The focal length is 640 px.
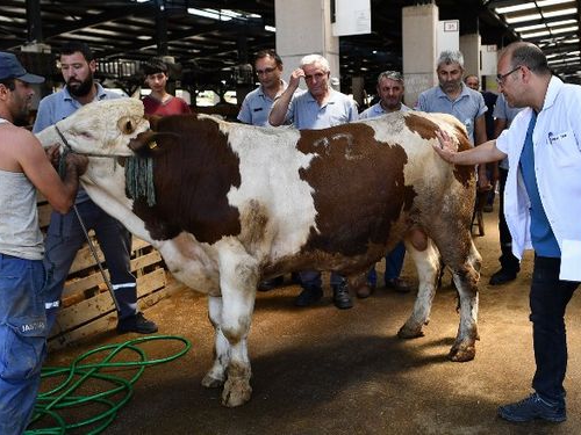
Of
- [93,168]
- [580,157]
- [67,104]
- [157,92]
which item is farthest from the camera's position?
[157,92]

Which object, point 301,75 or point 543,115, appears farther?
point 301,75

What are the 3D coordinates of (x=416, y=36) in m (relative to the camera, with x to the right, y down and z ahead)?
(2.58, -3.71, 13.10)

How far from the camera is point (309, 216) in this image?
368cm

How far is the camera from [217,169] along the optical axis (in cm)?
352

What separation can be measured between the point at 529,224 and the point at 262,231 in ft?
4.63

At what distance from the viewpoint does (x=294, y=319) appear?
511 cm

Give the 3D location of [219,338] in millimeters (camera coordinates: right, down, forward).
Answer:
(-441, 747, 3997)

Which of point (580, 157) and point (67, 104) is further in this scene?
point (67, 104)

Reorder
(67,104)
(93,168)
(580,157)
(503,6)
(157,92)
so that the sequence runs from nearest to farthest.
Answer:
1. (580,157)
2. (93,168)
3. (67,104)
4. (157,92)
5. (503,6)

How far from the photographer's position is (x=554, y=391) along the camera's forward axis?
325 cm

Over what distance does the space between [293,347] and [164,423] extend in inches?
49.9

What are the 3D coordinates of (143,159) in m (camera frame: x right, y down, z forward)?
(-0.78, -0.31, 3.45)

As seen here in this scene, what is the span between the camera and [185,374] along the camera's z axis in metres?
4.15

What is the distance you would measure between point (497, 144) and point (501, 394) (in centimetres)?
142

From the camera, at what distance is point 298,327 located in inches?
194

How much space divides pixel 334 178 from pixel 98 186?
1314 millimetres

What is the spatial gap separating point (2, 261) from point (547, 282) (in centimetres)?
248

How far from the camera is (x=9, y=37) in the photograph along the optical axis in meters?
21.6

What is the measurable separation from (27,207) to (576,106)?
2.42 meters

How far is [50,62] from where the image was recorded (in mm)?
14660

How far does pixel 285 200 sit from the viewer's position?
11.9 ft
